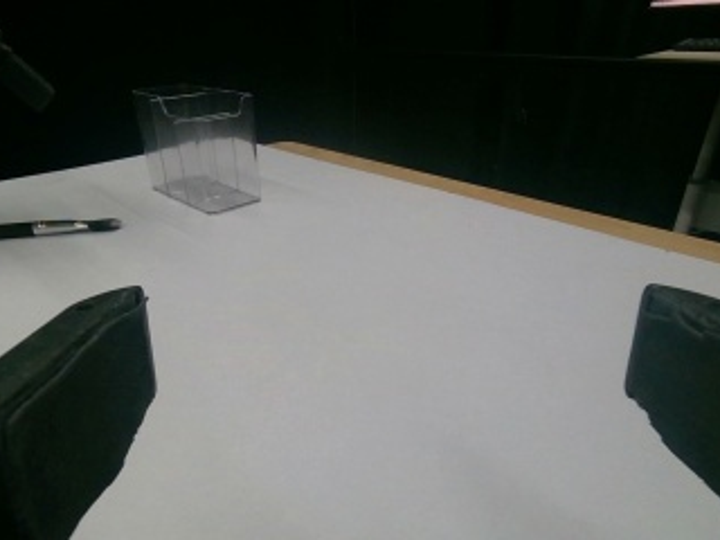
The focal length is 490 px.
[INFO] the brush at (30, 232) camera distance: 0.402 m
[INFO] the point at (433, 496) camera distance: 0.184 m
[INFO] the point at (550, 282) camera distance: 0.334 m
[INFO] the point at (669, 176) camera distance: 1.876 m
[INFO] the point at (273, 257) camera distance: 0.368 m
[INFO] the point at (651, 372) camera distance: 0.086 m
